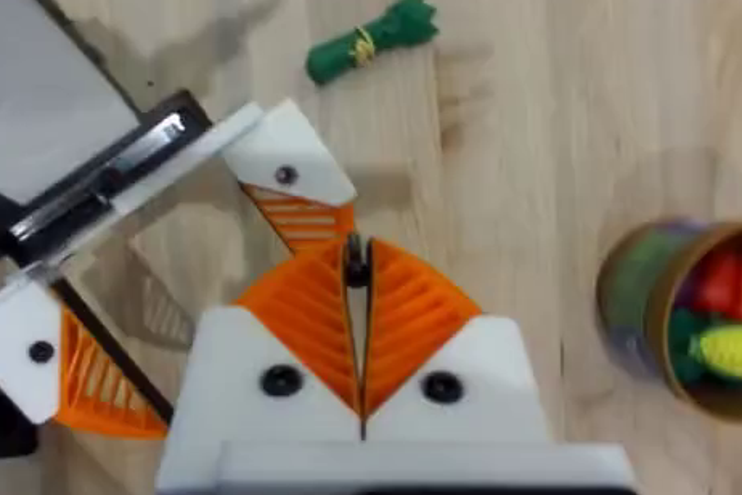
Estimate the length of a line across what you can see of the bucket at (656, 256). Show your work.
Actual size: about 13.7 cm
Edges: (718, 416), (722, 222)
Size in pixels = sqrt((722 - 718)^2 + (416 - 222)^2) = 194 px
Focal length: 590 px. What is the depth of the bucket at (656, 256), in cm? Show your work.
Distance = focal length * actual size / size in pixels = 590 * 13.7 / 194 = 41.7 cm
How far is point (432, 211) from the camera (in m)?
0.454
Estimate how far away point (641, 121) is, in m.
0.472
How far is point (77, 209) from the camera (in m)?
0.242
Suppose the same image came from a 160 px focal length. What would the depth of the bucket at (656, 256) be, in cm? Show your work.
Distance = focal length * actual size / size in pixels = 160 * 13.7 / 194 = 11.3 cm
